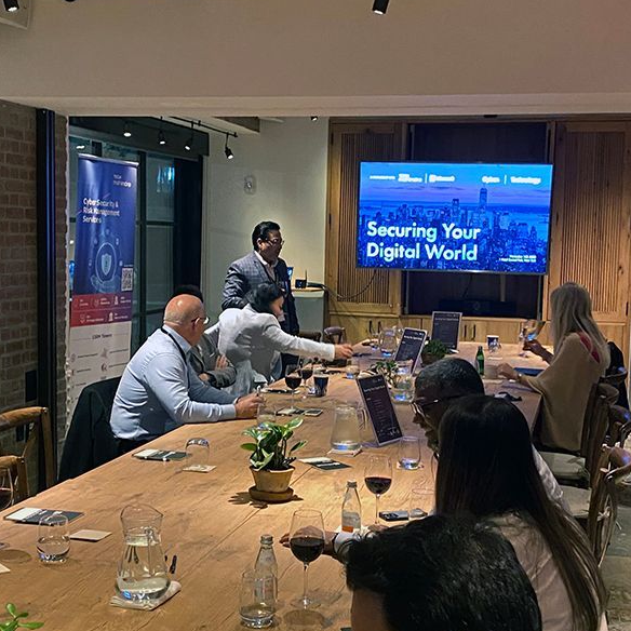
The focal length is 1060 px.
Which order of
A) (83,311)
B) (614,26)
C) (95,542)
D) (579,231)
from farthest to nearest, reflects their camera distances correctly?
(579,231)
(83,311)
(614,26)
(95,542)

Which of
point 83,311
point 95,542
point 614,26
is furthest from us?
point 83,311

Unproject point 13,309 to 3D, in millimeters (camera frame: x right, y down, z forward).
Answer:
(-1723, -33, 6027)

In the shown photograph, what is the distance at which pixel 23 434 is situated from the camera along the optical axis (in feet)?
13.9

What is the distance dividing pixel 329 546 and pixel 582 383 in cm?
325

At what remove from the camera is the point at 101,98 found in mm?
5898

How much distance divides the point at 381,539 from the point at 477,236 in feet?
31.1

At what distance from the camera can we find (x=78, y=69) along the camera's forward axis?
231 inches

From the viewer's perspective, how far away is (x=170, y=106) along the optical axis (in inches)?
246

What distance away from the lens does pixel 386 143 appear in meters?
10.9

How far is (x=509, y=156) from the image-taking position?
35.3ft

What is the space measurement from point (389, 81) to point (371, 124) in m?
5.27

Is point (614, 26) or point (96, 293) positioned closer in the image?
point (614, 26)

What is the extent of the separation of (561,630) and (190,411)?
2.96m

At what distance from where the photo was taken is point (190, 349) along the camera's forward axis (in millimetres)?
5271

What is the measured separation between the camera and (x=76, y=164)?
729 centimetres

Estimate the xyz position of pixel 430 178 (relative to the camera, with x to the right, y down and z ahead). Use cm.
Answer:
(115, -136, 1076)

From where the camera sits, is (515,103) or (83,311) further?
(83,311)

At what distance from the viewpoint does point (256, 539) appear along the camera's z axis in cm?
297

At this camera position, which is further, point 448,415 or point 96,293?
point 96,293

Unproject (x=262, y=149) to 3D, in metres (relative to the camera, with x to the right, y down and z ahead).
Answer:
(-0.56, -1.71, 11.11)

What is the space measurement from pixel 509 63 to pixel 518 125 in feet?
17.2

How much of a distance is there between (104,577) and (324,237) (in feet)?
28.2
